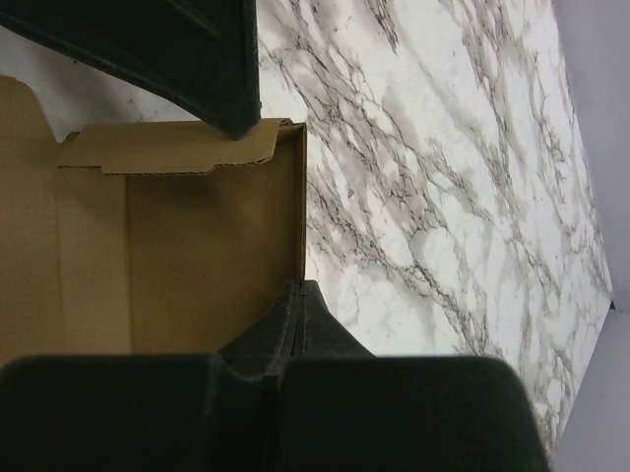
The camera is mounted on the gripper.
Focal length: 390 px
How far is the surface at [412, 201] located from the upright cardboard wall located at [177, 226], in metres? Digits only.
0.198
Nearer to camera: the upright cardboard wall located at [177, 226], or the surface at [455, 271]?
upright cardboard wall located at [177, 226]
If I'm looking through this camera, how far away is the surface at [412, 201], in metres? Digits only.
0.307
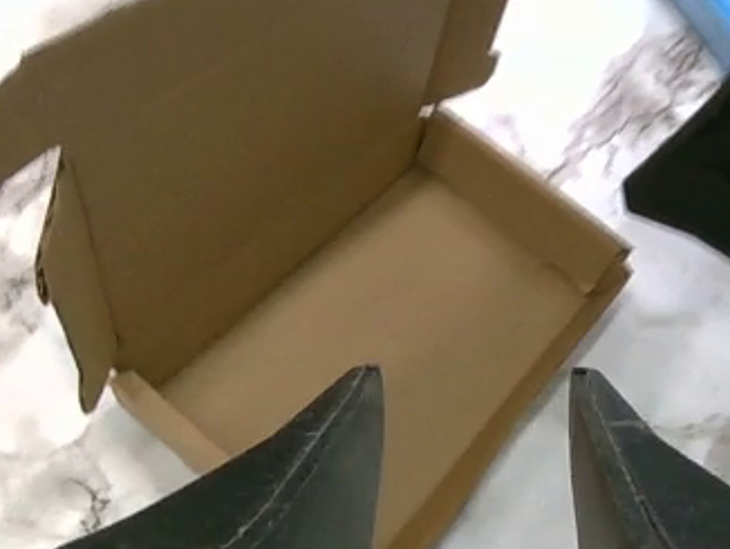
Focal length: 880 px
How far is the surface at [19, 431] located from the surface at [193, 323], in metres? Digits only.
0.053
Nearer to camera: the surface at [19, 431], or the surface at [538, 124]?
surface at [19, 431]
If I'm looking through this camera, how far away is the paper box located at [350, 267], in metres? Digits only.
0.285
